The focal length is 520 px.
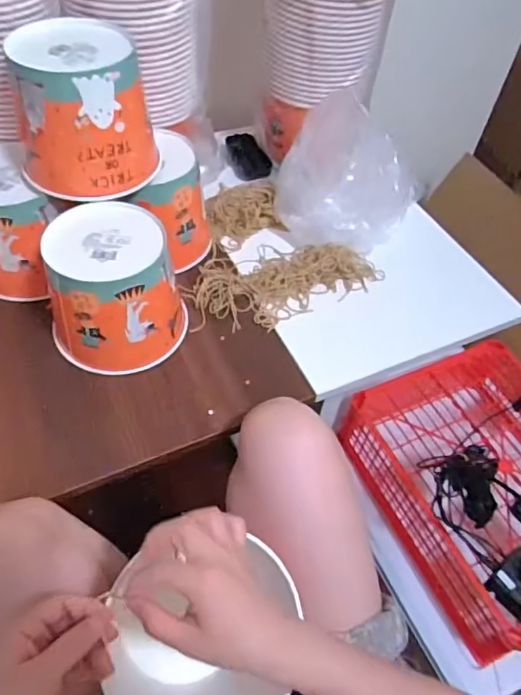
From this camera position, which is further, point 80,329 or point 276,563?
point 80,329

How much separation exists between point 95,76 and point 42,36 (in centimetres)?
10.3

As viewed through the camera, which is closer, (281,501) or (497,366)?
(281,501)

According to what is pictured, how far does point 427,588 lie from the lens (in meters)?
0.914

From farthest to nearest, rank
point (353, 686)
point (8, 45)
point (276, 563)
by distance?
point (8, 45)
point (276, 563)
point (353, 686)

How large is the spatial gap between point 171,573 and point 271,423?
0.583 ft

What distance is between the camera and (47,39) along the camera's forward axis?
557mm

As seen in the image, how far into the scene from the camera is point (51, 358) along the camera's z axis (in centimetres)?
62.1

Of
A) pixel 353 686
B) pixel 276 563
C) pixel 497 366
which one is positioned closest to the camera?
pixel 353 686

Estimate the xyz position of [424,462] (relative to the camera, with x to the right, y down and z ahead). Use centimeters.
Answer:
(27.1, 19.0, 86.4)

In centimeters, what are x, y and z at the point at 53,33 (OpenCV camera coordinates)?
(-22.1, -33.6, 55.9)

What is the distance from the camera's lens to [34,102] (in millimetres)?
534

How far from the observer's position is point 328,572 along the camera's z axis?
0.481 m

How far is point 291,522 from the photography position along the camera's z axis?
0.478 meters

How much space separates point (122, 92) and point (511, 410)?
35.56 inches

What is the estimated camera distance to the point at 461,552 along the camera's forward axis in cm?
81.5

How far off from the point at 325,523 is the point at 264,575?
0.275 ft

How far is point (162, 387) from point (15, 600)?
276 millimetres

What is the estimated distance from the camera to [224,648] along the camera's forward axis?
35.6 cm

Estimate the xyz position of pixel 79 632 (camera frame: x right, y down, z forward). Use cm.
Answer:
(-12.4, 19.6, 35.8)

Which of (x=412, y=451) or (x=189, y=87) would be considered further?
(x=412, y=451)

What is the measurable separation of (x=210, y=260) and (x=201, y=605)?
0.495 m

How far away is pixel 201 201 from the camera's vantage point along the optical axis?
706mm
